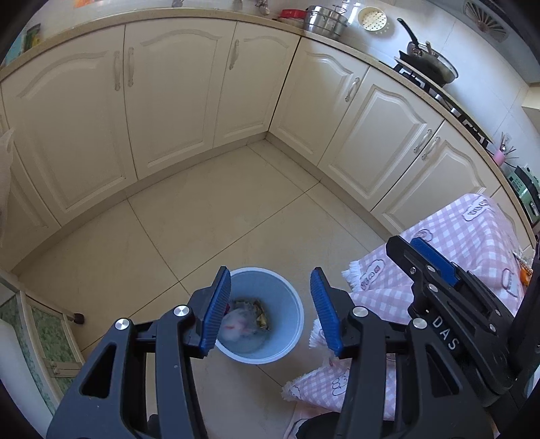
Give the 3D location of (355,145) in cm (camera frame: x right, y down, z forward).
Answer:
(44.2, -38.3, 96.7)

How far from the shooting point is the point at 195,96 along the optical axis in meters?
0.71

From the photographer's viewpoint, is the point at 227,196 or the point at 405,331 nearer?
the point at 405,331

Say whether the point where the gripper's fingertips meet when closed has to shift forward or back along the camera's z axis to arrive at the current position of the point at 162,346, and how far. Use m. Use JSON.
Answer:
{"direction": "back", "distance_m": 0.077}

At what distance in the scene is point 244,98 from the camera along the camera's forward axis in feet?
3.03

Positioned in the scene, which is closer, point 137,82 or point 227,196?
point 137,82

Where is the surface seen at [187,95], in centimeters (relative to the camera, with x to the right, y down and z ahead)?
(-32.8, -49.6, 68.2)

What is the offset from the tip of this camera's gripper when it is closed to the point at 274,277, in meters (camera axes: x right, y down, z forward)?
(0.012, 0.117, 0.404)

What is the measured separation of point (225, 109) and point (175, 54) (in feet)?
1.40

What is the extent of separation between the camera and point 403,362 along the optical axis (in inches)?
2.08

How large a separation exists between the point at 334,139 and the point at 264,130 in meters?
0.48

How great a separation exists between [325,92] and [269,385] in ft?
4.31

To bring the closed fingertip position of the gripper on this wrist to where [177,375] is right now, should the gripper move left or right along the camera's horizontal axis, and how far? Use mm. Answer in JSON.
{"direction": "left", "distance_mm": 27}

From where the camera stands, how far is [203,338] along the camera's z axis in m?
0.07

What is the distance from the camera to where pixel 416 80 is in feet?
2.42

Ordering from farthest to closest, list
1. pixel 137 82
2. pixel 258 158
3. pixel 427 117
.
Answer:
1. pixel 258 158
2. pixel 427 117
3. pixel 137 82

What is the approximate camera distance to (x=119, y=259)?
65.8 centimetres

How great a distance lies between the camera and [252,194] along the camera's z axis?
1.04 meters

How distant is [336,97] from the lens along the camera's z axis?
2.898 ft

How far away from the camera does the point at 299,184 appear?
1.18m

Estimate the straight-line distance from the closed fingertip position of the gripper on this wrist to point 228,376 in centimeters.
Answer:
65.6

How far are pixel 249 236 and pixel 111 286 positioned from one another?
0.62m

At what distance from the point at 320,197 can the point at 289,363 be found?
0.88 m

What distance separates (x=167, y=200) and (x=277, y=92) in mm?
856

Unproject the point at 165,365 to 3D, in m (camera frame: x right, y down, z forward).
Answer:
(-0.032, 0.044, 0.046)

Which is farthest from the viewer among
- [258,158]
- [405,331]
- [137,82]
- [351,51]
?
[258,158]

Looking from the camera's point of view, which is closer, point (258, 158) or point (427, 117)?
point (427, 117)
